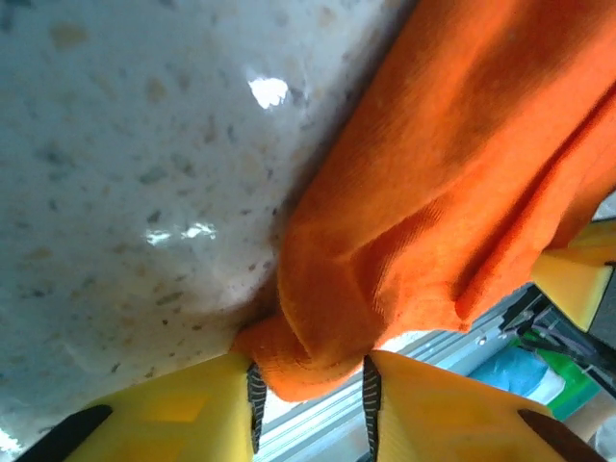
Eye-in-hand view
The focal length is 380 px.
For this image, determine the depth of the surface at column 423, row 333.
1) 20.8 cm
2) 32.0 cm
1
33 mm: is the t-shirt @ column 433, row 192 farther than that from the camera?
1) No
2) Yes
2
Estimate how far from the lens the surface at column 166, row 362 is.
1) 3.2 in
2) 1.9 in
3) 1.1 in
1
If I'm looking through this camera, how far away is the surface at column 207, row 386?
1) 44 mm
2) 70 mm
2
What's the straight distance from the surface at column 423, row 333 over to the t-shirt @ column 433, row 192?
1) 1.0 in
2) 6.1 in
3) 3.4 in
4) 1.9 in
2
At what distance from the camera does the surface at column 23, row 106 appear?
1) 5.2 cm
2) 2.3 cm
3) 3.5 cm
3
